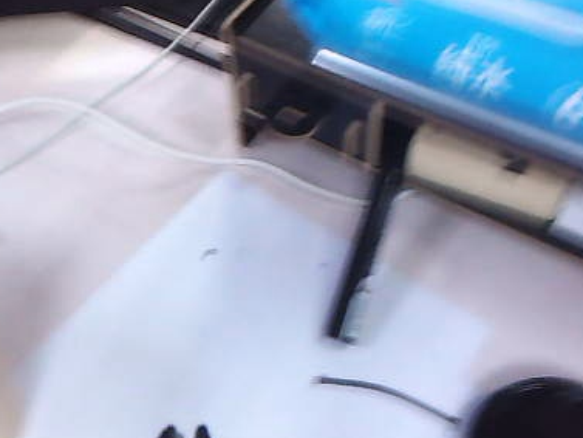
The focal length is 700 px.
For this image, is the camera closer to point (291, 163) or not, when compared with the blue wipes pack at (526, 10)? no
